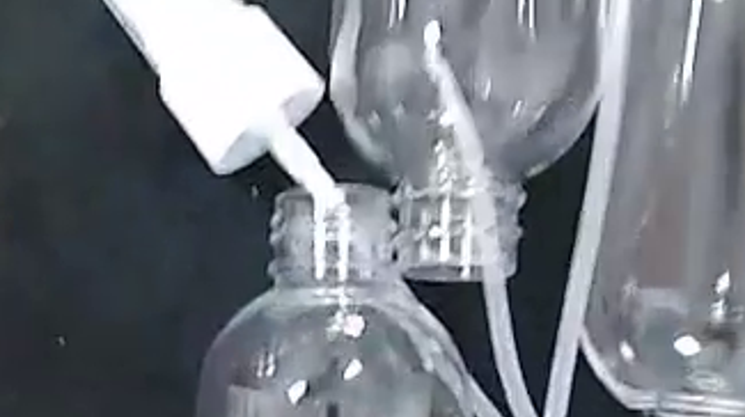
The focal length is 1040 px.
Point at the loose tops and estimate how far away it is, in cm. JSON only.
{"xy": [209, 40], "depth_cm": 17.2}
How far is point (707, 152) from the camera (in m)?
0.159
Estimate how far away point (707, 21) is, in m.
0.159
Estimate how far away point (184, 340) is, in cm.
18.4
